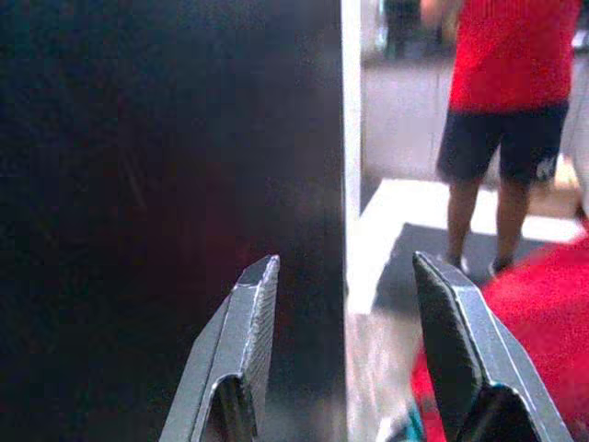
<question>How much farther from the viewer is pixel (432,265) than pixel (500,425)? Give it in meters. A rough figure will do. Number only.</question>
<answer>0.03</answer>
<question>how far pixel (176,411) from pixel (475,305)
Give it in meters. A rough figure will do. Number only.</question>
<answer>0.06</answer>
<question>How far into the scene is pixel (214,383), counting from the camera? Give it in meters. A rough figure will do. Number only.</question>
<answer>0.07</answer>
